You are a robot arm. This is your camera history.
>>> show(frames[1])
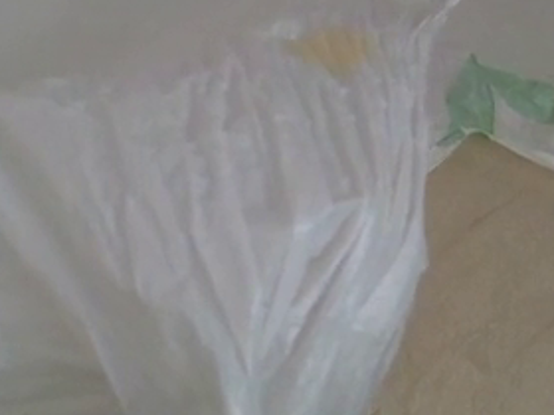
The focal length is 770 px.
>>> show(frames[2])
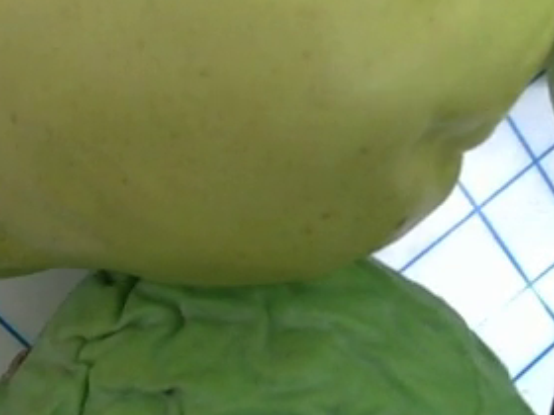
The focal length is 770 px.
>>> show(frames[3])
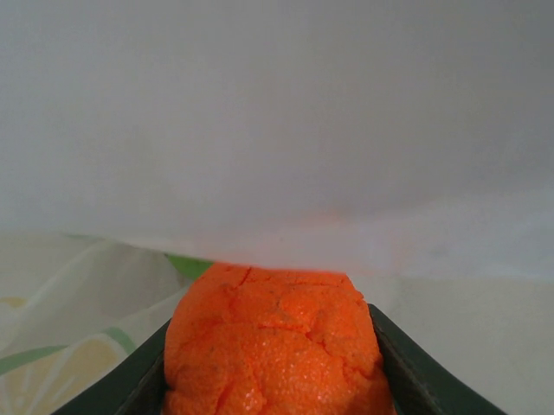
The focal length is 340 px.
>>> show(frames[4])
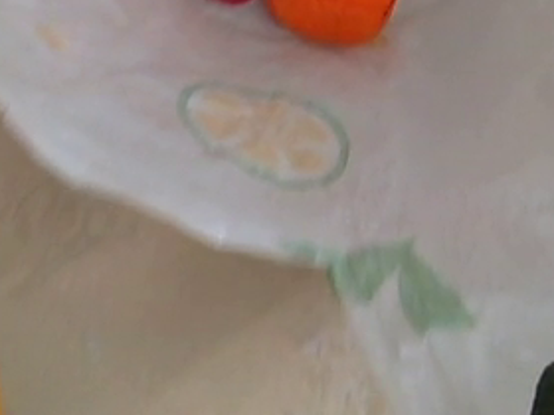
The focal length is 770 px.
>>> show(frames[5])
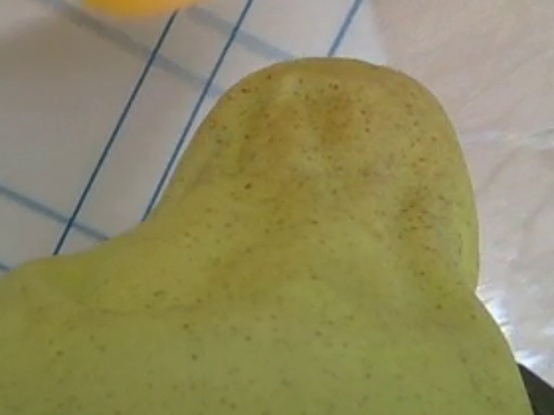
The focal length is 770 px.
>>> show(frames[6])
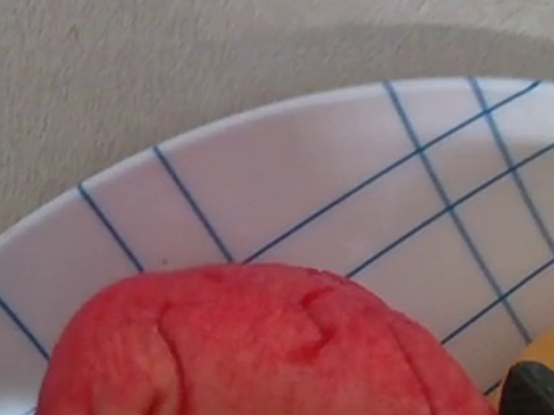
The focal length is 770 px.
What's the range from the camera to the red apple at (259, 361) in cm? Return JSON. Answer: {"value_cm": 7.9}
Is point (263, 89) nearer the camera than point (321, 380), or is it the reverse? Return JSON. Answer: {"value": "point (321, 380)"}
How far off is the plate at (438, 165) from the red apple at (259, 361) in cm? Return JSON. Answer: {"value_cm": 6.1}
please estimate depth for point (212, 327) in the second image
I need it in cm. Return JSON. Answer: {"value_cm": 7.5}
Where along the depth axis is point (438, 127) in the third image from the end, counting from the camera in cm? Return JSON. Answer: {"value_cm": 35.0}
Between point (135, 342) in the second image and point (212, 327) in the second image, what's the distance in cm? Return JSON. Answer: {"value_cm": 0.8}
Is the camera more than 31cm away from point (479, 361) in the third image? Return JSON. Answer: {"value": false}
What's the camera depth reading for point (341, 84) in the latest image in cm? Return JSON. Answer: {"value_cm": 13.3}
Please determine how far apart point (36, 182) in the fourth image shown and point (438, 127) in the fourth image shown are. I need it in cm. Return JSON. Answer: {"value_cm": 17.7}
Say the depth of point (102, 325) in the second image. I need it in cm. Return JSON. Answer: {"value_cm": 7.7}
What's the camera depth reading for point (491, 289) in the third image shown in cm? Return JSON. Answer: {"value_cm": 21.9}
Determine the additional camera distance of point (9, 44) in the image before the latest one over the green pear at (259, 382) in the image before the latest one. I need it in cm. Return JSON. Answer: {"value_cm": 6.6}
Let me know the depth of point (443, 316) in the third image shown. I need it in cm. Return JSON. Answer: {"value_cm": 20.4}
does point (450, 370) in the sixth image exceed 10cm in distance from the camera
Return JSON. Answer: {"value": false}
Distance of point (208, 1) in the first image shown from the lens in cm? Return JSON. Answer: {"value_cm": 30.0}
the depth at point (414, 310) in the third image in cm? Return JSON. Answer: {"value_cm": 20.4}
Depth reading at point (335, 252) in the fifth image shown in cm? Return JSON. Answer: {"value_cm": 8.3}
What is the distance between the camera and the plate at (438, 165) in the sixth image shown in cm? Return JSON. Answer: {"value_cm": 12.9}
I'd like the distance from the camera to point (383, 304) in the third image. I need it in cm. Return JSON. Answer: {"value_cm": 20.5}
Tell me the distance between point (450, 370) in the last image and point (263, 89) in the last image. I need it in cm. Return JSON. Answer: {"value_cm": 6.2}
